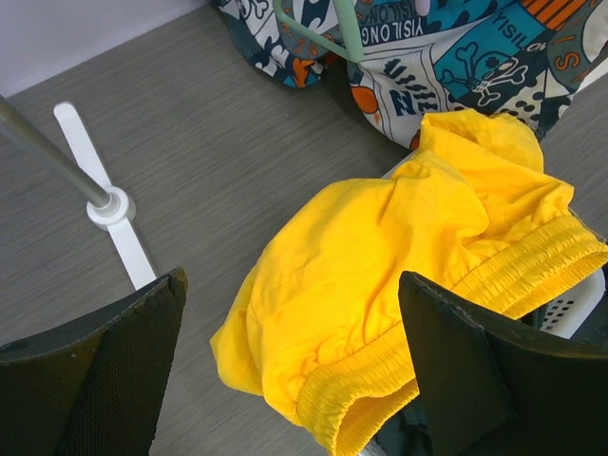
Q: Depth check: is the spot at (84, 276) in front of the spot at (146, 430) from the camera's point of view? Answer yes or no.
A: No.
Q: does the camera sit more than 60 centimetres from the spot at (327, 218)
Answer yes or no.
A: No.
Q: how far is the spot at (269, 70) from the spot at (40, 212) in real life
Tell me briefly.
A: Roughly 40 centimetres in a straight line.
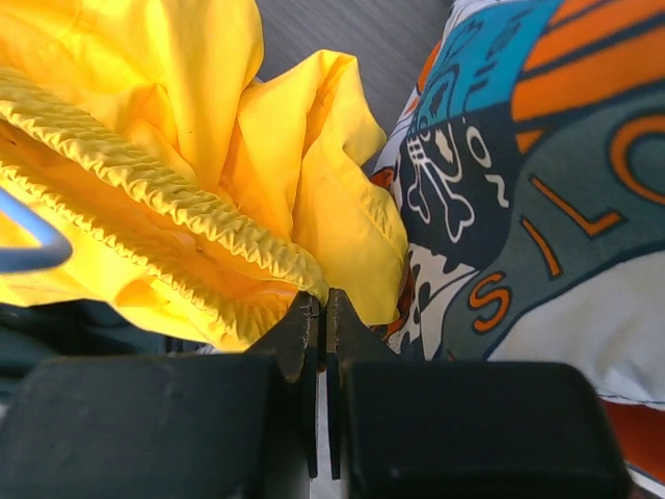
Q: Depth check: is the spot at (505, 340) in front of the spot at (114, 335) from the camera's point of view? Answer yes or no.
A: Yes.
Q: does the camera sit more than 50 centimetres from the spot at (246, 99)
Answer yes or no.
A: No.
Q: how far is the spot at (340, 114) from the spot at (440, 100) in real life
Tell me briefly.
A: Roughly 6 centimetres in a straight line.
